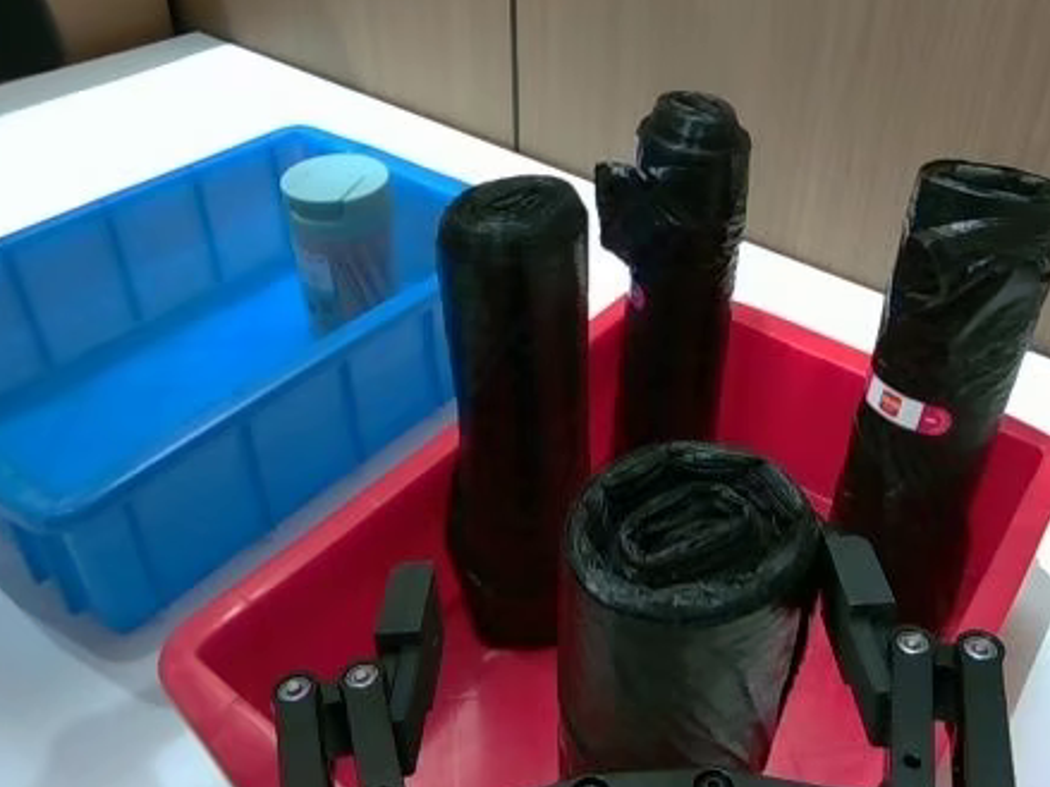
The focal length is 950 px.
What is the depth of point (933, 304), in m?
0.277
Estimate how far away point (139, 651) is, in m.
0.320
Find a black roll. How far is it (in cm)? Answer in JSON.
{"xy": [687, 596], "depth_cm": 15.1}
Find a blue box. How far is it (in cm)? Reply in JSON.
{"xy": [41, 357], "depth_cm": 42.6}
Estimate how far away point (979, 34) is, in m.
0.436
